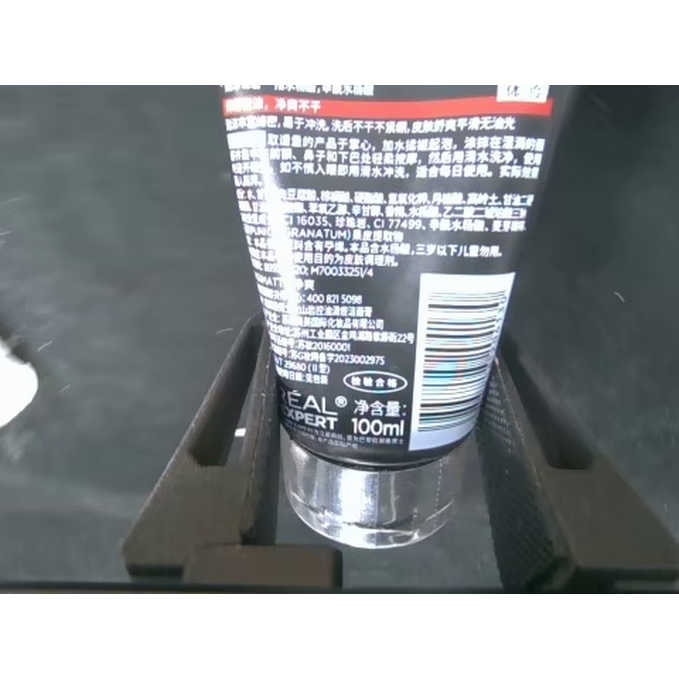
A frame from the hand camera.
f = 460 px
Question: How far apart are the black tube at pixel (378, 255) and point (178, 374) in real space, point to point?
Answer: Roughly 18.0 cm.

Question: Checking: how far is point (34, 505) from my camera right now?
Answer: About 34.6 cm.

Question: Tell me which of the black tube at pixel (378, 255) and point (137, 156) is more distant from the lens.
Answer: Point (137, 156) is further away.

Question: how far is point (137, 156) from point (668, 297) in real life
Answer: Roughly 19.6 cm in a straight line.

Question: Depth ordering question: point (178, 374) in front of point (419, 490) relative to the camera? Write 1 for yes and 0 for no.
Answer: 0

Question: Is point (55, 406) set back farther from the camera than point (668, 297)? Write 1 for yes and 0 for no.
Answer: 1

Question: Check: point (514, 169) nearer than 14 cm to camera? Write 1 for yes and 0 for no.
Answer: 1

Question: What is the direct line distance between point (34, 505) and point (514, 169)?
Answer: About 40.8 cm, straight-line.

